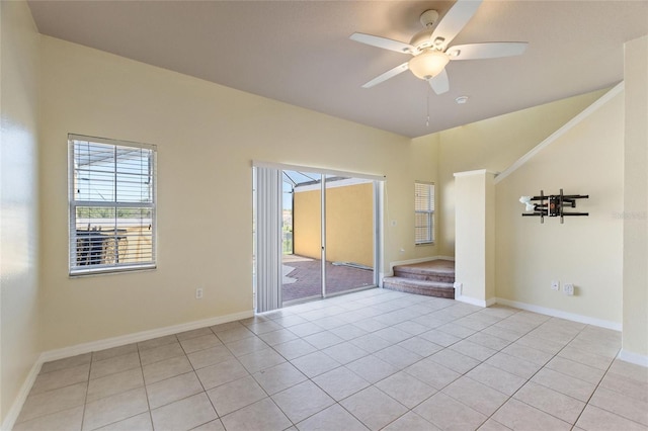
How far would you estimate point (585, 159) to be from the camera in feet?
11.8

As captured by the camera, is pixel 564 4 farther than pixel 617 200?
No

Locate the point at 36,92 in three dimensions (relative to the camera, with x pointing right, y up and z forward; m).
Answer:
(-2.60, 1.11, 2.61)

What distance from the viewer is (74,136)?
2836mm

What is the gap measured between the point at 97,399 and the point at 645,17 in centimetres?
528

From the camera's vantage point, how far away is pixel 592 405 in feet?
6.81

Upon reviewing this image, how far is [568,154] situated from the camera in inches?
147

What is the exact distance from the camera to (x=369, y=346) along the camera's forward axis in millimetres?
3016

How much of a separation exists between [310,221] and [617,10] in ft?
21.4

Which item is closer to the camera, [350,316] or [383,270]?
[350,316]

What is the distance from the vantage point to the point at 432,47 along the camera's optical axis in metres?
2.19

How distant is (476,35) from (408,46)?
2.87 ft

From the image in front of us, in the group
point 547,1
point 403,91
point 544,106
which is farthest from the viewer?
point 544,106

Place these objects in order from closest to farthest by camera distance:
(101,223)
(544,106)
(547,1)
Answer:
(547,1) → (101,223) → (544,106)

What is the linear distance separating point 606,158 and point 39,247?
6.08m

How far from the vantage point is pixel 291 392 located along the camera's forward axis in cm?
224

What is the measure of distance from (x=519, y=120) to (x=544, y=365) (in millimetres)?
4728

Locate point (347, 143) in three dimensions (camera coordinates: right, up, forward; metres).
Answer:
(0.41, 1.26, 5.02)

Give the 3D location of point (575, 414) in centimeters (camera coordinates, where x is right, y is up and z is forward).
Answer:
(173, -137, 198)

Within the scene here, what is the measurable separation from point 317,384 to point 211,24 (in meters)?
3.16

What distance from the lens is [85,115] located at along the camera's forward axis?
2885mm

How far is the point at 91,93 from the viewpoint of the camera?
9.57 feet

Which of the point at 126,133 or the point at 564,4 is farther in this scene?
the point at 126,133
